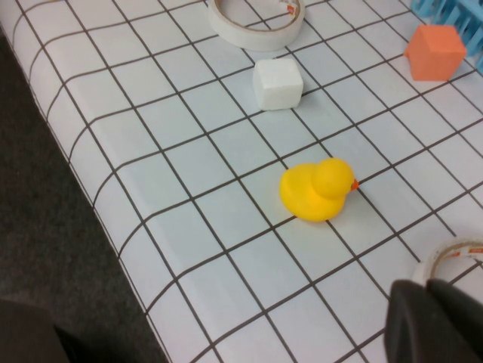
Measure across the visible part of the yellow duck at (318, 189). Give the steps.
Physical size ~ 4.4 cm
Endpoints: (313, 163), (325, 220)
Apparent size = sqrt((325 - 313)**2 + (220 - 163)**2) = 58 px
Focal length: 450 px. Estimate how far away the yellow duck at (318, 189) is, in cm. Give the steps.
Depth = focal length * physical size / apparent size = 450 * 4.4 / 58 = 34.1 cm
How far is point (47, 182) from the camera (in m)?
1.142
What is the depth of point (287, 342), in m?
0.297
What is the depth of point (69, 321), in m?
0.977
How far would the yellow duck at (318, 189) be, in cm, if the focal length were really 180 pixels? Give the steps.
Depth = focal length * physical size / apparent size = 180 * 4.4 / 58 = 13.7 cm
